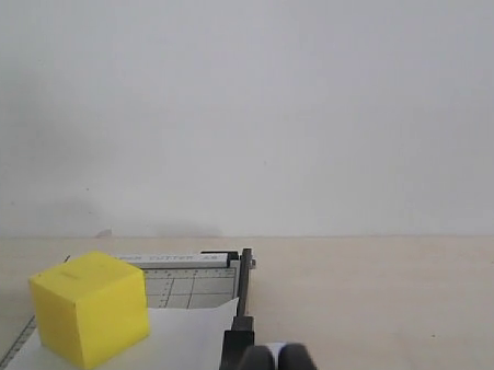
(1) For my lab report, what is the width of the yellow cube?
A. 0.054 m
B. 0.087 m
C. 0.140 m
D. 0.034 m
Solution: B. 0.087 m
